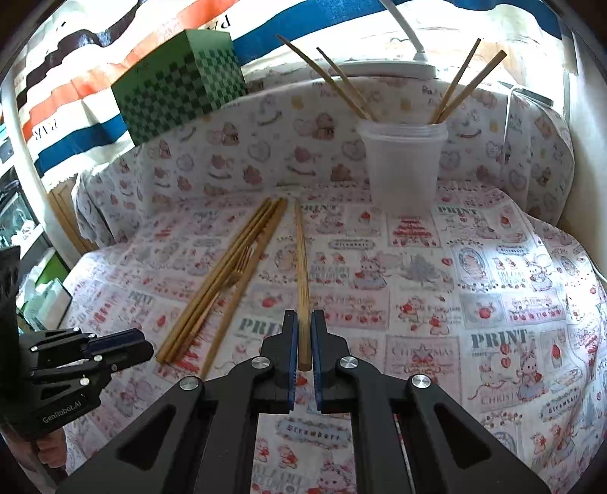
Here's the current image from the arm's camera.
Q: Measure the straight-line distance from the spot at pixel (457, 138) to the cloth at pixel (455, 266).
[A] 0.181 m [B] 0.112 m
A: [A]
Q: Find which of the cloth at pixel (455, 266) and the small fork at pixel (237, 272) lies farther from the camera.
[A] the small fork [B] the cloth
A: [A]
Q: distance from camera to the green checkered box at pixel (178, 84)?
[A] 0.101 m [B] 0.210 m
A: [B]
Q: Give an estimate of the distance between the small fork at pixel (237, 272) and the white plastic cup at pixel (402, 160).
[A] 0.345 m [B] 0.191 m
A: [B]
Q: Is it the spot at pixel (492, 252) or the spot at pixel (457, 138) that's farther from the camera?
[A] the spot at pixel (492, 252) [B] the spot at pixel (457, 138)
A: [B]
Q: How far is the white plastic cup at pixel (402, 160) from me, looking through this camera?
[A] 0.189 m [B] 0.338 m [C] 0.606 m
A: [A]
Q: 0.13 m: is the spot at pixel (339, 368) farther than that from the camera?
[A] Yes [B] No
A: [B]
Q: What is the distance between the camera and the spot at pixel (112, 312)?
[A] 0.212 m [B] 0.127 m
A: [A]
